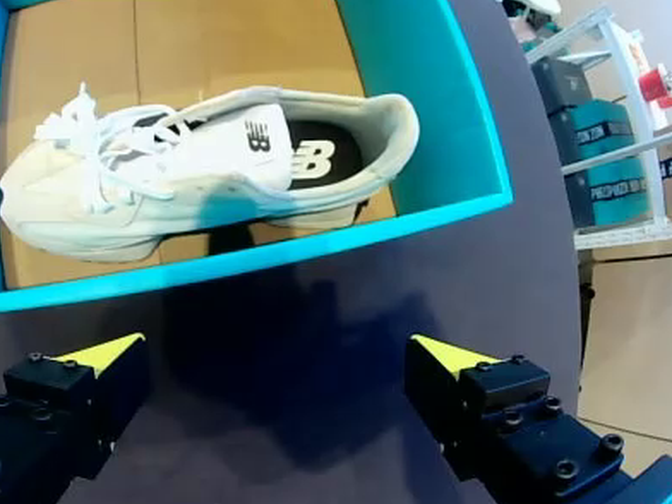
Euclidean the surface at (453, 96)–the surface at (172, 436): 35 cm.
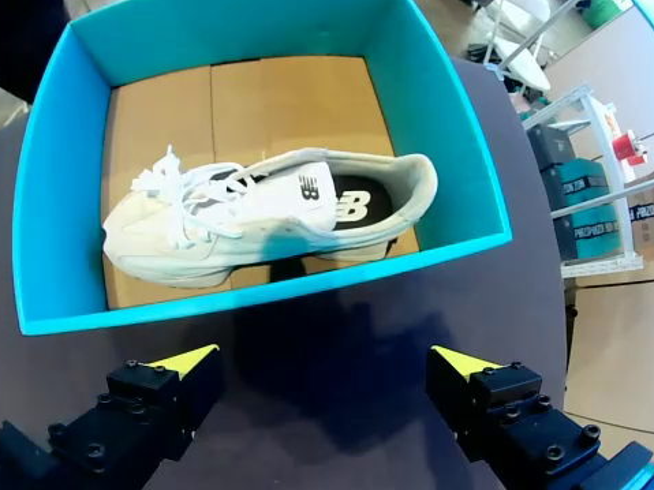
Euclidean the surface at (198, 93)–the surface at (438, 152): 28 cm.
